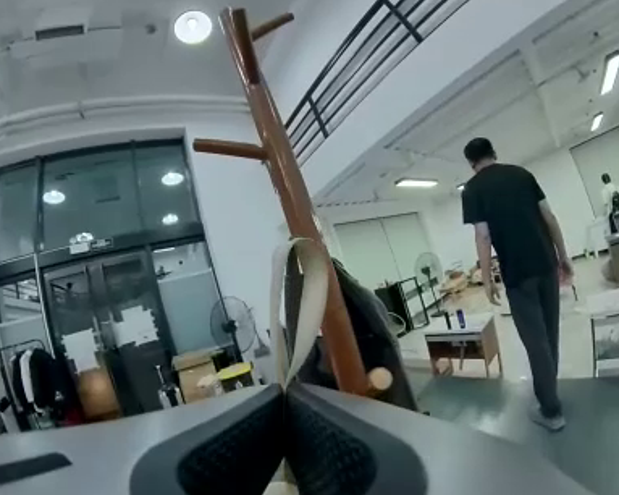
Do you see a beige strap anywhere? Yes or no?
yes

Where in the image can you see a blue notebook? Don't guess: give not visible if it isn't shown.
not visible

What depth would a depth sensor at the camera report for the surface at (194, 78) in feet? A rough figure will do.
12 ft

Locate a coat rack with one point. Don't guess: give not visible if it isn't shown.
(283, 191)

